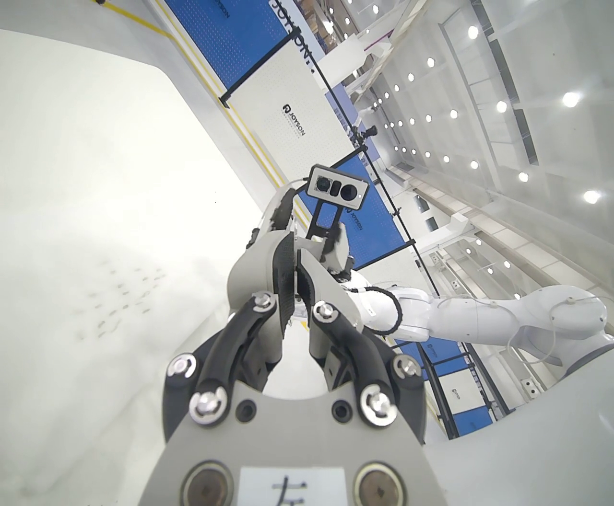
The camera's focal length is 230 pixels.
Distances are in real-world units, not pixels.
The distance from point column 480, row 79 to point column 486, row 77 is 13.2 cm.
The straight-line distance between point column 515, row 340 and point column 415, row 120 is 768.7 cm.
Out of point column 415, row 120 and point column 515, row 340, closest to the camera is point column 515, row 340.
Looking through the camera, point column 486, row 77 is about 397.9 cm away.
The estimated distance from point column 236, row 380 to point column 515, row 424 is 44.9 cm.
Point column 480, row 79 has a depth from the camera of 410.2 cm.
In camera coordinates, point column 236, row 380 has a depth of 7.0 cm.
